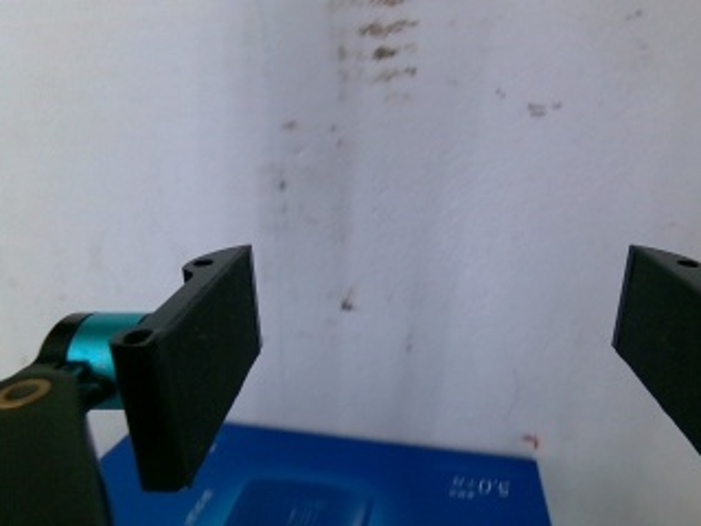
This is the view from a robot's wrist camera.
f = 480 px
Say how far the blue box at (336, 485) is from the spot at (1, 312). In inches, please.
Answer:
9.5 in
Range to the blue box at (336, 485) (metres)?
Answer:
0.256 m
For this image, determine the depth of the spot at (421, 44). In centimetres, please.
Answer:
23.1 cm
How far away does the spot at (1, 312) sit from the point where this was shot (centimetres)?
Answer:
32.5 cm
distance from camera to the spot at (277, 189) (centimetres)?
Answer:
26.5 cm
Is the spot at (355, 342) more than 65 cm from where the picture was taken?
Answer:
No
